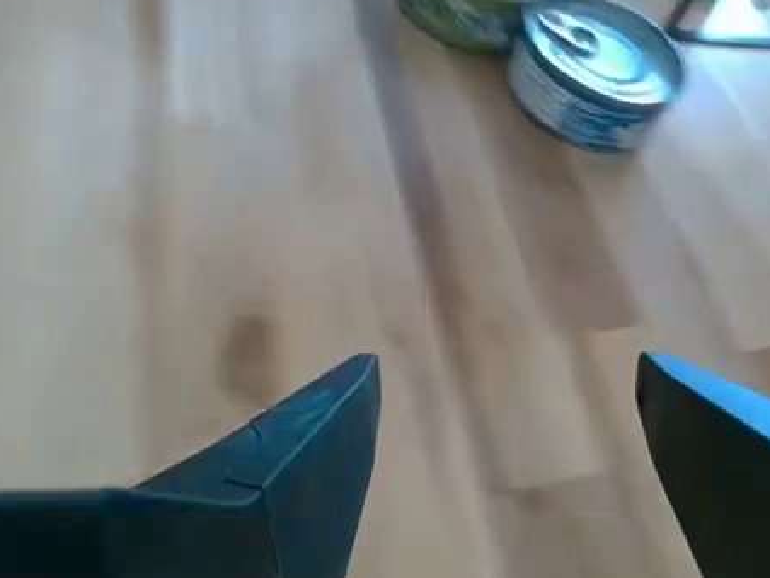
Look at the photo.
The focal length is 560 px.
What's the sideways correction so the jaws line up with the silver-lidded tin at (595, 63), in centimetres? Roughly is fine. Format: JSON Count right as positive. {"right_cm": 5}
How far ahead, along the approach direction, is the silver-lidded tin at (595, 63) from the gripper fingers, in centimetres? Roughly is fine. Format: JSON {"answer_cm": 19}
